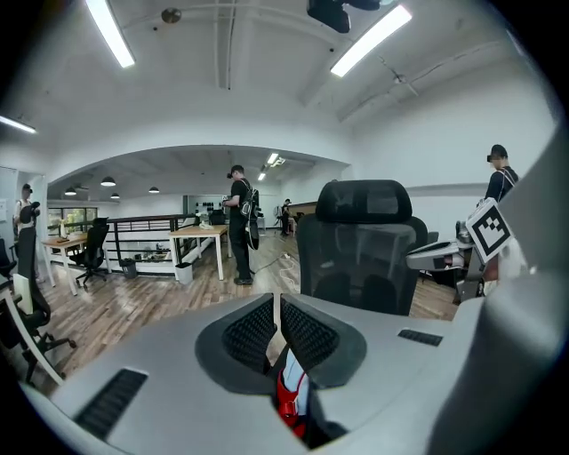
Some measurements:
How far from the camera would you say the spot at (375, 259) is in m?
~0.43 metres
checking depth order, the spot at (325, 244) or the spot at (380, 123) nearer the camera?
the spot at (325, 244)
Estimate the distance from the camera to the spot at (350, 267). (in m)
~0.46 metres
